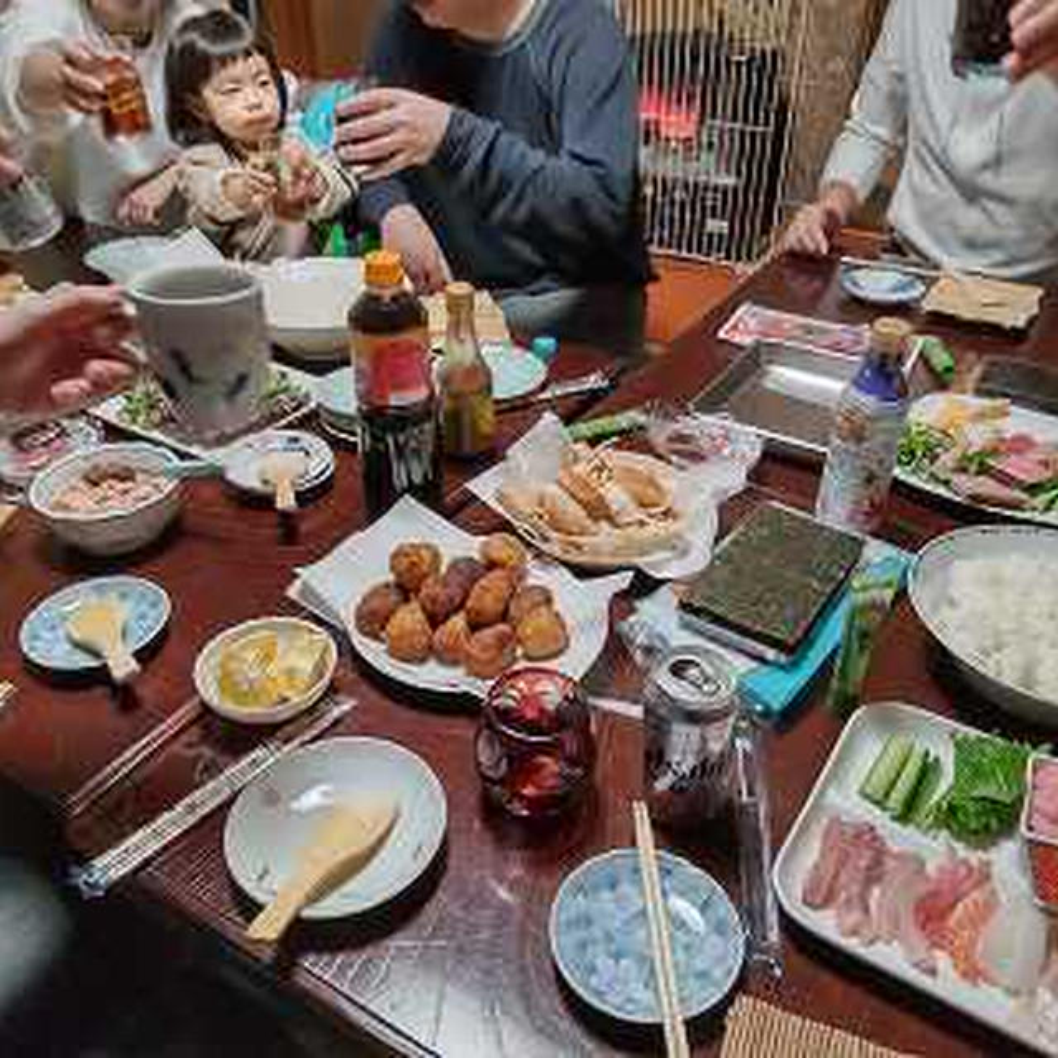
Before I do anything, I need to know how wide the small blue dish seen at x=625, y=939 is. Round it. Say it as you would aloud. Twelve centimetres
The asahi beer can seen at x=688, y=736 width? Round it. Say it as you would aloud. Six centimetres
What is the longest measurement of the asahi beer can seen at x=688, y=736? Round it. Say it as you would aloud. Twelve centimetres
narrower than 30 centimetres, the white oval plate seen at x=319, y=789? Yes
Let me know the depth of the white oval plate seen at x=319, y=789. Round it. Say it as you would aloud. One hundred ten centimetres
